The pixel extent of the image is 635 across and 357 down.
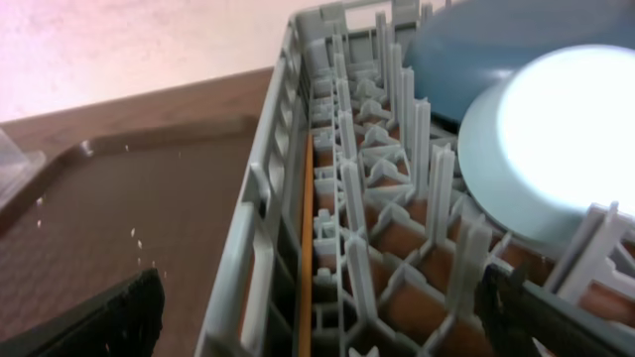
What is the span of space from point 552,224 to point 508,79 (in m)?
0.089

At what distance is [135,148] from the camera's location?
0.427m

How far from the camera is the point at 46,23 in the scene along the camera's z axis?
498 mm

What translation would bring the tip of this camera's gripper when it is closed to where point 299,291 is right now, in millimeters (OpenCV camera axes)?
(-10, 39, 114)

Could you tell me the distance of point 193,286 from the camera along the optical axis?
247mm

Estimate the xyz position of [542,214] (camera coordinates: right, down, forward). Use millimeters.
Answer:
(119, 20, 167)

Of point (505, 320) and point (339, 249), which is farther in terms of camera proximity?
point (339, 249)

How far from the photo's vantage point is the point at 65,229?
0.326 m

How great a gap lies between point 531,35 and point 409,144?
12.1cm

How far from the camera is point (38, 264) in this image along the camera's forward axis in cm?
29.7

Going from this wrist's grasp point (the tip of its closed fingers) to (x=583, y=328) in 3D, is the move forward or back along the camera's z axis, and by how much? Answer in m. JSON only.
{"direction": "back", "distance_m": 0.035}

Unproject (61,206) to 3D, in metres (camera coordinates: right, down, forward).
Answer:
(-0.285, 0.033, 0.358)

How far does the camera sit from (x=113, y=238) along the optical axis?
0.997 feet

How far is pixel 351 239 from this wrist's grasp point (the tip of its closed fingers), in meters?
0.056

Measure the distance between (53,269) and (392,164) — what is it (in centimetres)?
32.0

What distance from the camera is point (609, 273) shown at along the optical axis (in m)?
0.176

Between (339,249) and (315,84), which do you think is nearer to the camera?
(339,249)

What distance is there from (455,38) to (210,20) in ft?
1.269

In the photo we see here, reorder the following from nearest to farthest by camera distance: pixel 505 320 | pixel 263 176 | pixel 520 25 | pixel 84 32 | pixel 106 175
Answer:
1. pixel 505 320
2. pixel 263 176
3. pixel 520 25
4. pixel 106 175
5. pixel 84 32

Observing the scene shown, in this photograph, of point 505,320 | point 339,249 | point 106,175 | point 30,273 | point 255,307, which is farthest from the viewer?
point 106,175

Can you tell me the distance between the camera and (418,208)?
0.254 m

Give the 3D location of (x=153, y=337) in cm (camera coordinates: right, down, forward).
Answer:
(-4.5, 4.5, 9.0)

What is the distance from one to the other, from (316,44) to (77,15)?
0.375m

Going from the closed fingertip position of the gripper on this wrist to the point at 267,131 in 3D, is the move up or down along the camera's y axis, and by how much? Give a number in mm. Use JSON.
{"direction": "up", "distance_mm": 65}

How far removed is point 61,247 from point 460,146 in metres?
0.366

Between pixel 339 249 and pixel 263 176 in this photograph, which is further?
pixel 339 249

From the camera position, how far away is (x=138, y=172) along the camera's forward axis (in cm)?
38.2
